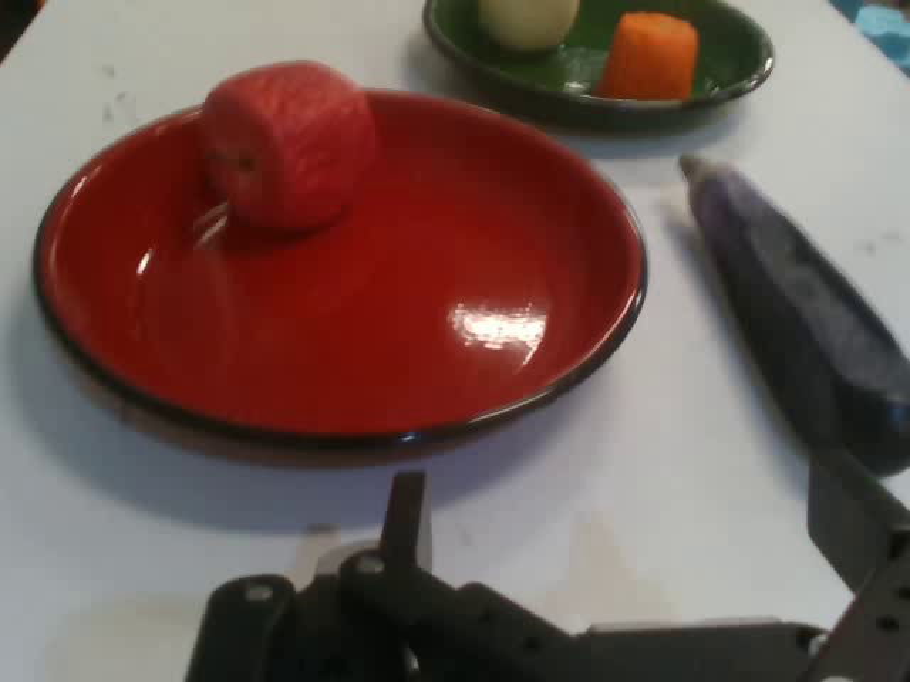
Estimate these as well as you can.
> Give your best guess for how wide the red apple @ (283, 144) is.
Looks like 7.6 cm.
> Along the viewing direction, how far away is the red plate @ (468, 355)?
Approximately 35.2 cm.
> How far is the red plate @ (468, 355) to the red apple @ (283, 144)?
About 11.9 cm apart.
